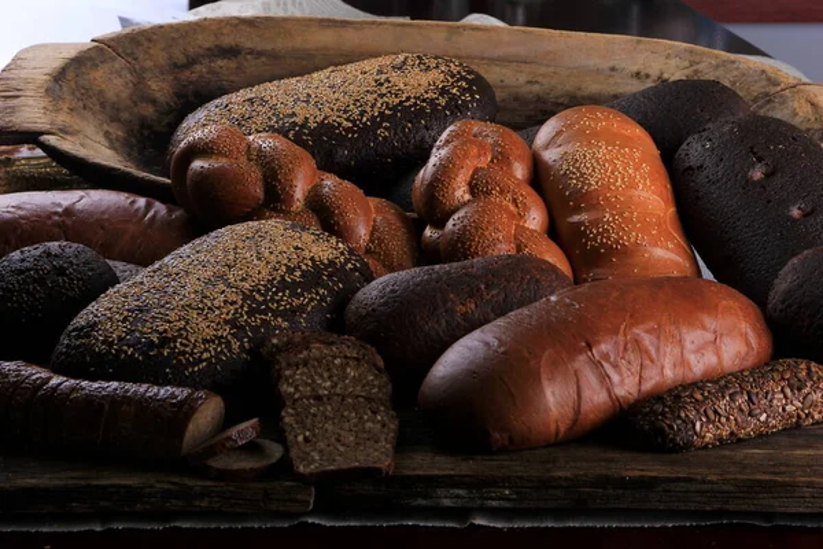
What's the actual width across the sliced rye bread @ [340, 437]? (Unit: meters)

I'd put it at 0.077 meters.

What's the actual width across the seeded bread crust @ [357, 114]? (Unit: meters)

I'd put it at 0.132 meters.

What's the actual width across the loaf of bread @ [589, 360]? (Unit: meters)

I'd put it at 0.099 meters.

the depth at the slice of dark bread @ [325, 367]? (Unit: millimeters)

The camera is 1212 millimeters from the slice of dark bread @ [325, 367].

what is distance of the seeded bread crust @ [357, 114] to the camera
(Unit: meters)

Around 1.724 meters.

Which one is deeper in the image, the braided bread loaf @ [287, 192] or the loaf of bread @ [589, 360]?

The braided bread loaf lies farther out.

